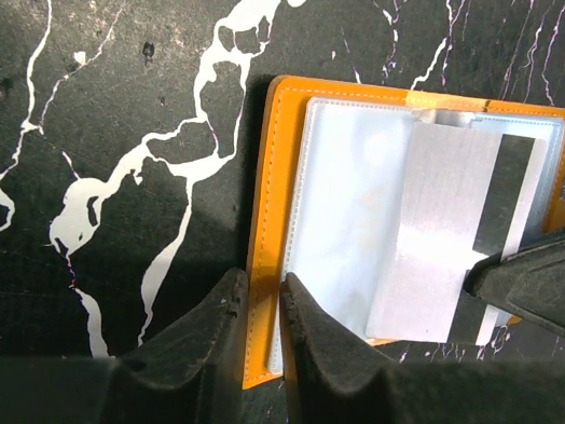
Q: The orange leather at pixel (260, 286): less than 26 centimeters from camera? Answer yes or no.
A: yes
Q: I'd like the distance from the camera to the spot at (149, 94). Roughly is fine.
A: 12 centimeters
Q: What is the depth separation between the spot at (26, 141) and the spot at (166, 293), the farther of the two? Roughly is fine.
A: 3 centimeters
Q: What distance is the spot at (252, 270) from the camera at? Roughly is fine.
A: 15 centimeters
